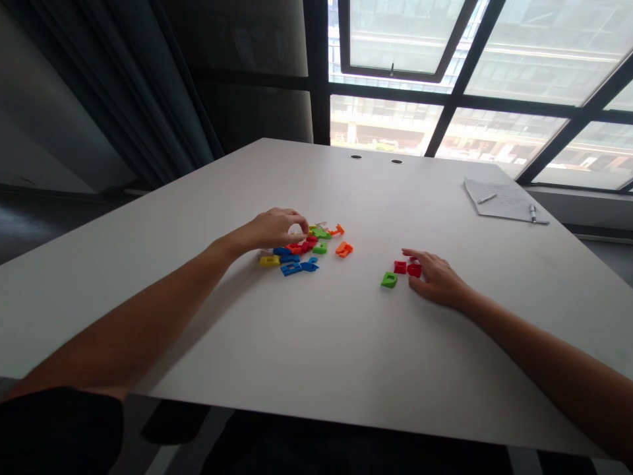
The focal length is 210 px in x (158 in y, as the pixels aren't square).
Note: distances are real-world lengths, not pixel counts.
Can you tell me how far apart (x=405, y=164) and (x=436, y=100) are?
687mm

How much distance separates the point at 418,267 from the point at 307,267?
9.07 inches

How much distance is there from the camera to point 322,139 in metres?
1.533

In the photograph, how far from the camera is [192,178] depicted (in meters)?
0.764

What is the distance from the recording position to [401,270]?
0.399 metres

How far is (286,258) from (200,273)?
156 millimetres

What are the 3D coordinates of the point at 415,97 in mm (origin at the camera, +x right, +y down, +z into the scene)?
(561, -1068, 1085)

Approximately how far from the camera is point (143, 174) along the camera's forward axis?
199.1 cm

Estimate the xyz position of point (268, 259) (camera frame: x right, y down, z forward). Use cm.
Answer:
(-9.0, 6.0, 44.0)

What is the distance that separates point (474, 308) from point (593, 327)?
0.274 meters

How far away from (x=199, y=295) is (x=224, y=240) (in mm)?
108

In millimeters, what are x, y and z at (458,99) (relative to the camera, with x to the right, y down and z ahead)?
(837, -1091, 1073)

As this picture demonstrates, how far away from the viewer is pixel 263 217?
0.390 meters

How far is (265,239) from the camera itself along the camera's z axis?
1.173 ft

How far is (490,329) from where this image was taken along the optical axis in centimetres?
26.8

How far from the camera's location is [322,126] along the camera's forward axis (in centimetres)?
146.5

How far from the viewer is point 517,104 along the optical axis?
3.316 feet
